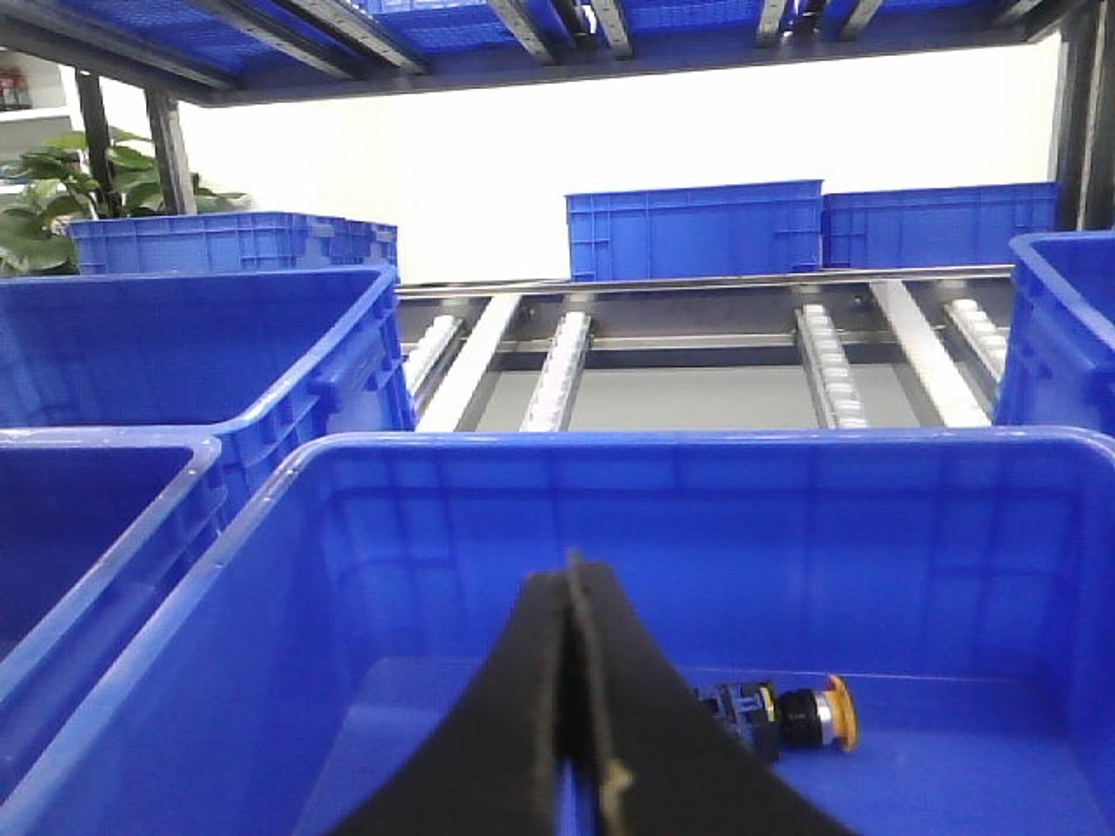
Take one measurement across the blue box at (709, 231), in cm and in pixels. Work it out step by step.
True span ≈ 42.0 cm
Opposite edges: (571, 240), (820, 225)
Span in pixels = √((820 − 571)² + (240 − 225)²) = 249 px
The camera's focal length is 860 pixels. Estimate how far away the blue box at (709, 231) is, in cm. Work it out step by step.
Depth = focal length × true span / span in pixels = 860 × 42.0 / 249 = 145.1 cm
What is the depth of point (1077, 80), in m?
1.682
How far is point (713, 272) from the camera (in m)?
1.489
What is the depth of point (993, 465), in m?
0.438
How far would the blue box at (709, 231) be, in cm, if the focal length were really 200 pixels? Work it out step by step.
Depth = focal length × true span / span in pixels = 200 × 42.0 / 249 = 33.7 cm
